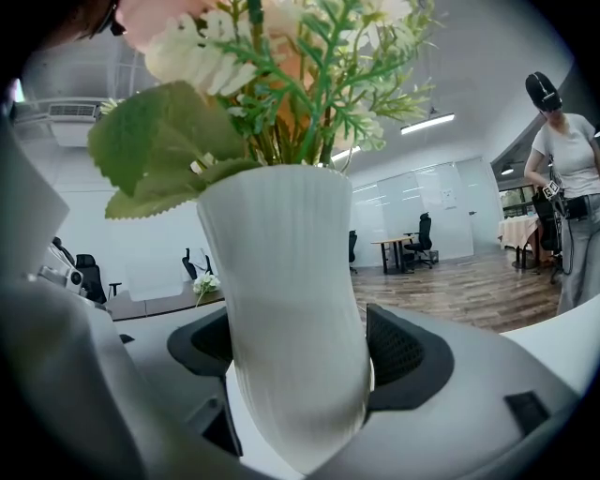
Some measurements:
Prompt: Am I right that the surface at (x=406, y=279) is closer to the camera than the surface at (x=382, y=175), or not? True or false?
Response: true

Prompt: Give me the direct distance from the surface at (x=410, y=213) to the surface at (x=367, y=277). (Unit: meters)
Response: 2.14 meters

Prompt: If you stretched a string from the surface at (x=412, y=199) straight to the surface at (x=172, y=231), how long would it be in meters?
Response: 5.69 meters

